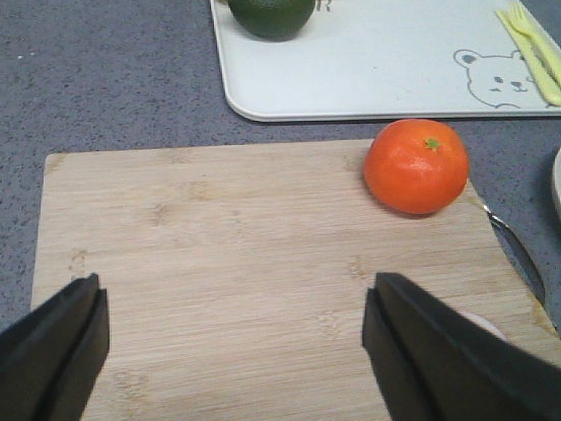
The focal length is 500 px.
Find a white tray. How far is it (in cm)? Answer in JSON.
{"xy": [409, 43], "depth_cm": 54.4}
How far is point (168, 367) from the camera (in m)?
0.28
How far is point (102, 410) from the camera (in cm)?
26.8
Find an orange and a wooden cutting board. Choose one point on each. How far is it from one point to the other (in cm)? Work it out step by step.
Orange: pixel (415, 171), depth ≈ 34.3 cm
Wooden cutting board: pixel (237, 256), depth ≈ 33.6 cm
Gap across the image ≈ 13.5 cm
Depth gap = 34.3 - 33.6 = 0.7 cm
Total distance = √(gap across the image² + depth gap²) = √(13.5² + 0.7²) = 13.5 cm
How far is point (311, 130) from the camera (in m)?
0.45
